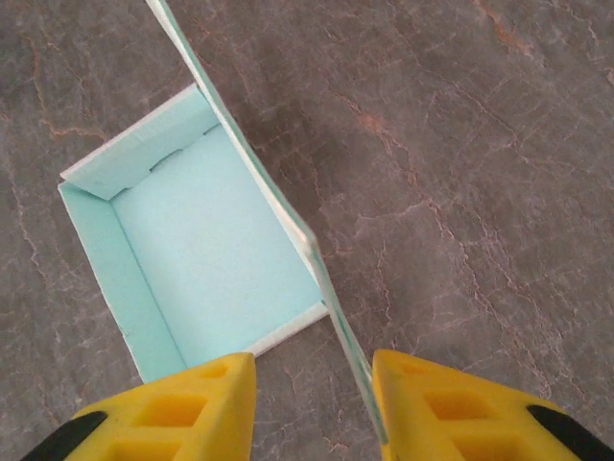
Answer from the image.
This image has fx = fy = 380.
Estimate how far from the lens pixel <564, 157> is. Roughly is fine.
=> 21 cm or so.
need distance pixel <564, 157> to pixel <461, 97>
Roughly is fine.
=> Looks like 7 cm.
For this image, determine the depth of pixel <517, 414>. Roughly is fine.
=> Roughly 6 cm.
